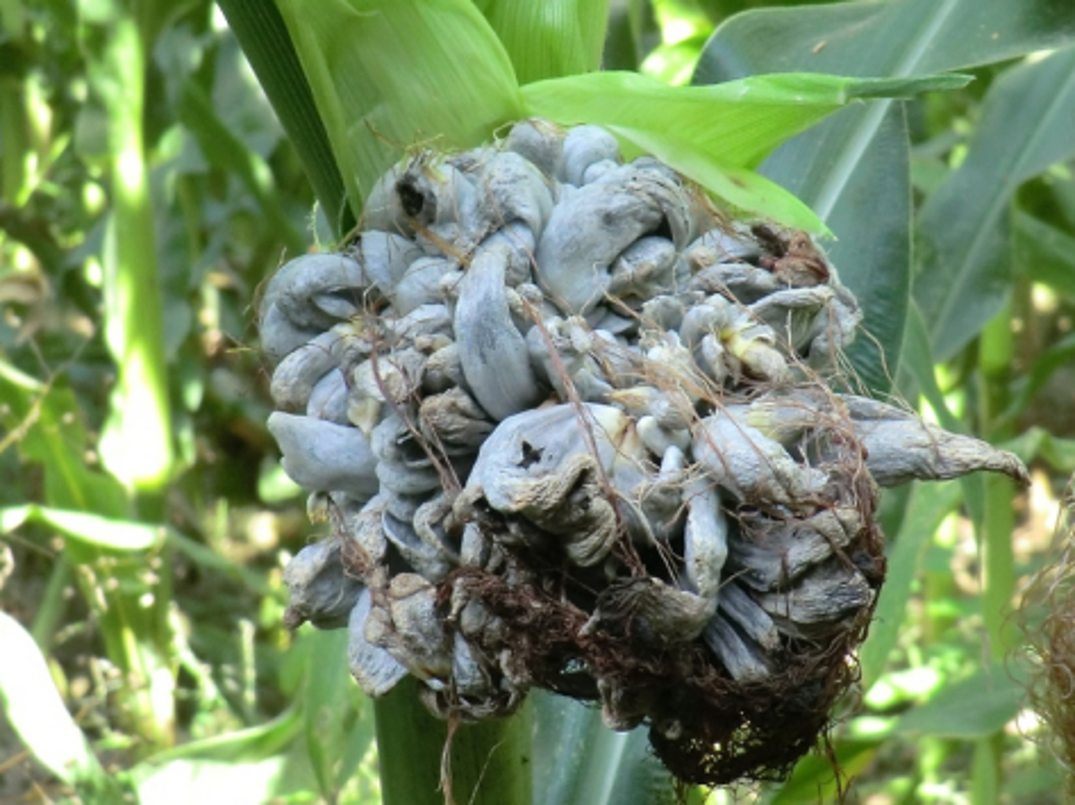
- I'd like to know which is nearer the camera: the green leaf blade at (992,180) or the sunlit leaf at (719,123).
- the sunlit leaf
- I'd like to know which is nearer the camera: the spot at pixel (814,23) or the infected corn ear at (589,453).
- the infected corn ear at (589,453)
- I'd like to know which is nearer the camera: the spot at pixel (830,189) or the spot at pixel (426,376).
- the spot at pixel (426,376)
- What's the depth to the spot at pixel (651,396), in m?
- approx. 0.385 meters
